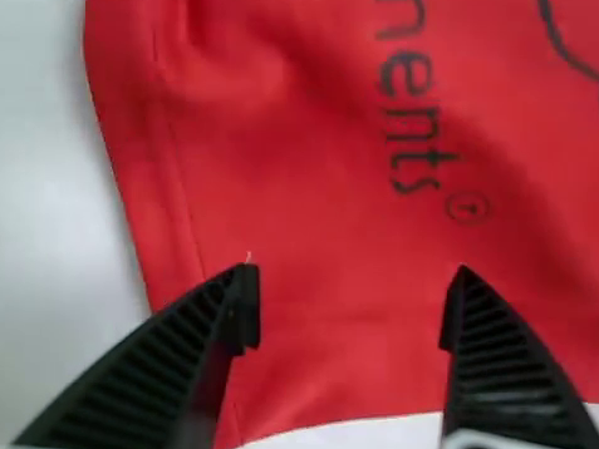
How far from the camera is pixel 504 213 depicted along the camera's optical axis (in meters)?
0.17

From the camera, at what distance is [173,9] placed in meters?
0.15

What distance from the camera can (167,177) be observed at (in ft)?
0.56

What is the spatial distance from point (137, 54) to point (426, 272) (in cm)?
11.0

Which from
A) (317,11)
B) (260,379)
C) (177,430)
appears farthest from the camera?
(260,379)

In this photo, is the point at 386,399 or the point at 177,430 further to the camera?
the point at 386,399

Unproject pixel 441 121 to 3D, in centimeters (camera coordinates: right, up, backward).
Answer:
(4.0, 3.0, -16.2)

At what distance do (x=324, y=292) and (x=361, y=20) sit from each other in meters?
0.09

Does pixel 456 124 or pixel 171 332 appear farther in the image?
pixel 456 124

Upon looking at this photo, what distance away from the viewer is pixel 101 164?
16.5 centimetres

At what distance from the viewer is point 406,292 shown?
0.19m

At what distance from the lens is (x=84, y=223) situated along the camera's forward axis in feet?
0.57

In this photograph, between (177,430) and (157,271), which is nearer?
(177,430)

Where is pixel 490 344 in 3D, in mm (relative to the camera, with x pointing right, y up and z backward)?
(33, -21, -100)

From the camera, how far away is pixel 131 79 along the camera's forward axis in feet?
0.51

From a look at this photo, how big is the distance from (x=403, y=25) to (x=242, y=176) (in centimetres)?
6.3

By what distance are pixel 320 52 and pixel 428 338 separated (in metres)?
0.10

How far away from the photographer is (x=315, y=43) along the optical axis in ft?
0.50

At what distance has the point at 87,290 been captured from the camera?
0.597 ft

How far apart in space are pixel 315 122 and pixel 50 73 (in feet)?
0.25

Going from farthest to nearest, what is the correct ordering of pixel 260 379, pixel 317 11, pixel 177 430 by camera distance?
pixel 260 379
pixel 317 11
pixel 177 430

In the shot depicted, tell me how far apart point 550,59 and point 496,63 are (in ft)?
0.05

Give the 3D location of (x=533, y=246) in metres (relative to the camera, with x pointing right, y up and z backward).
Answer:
(0.073, -0.007, -0.179)
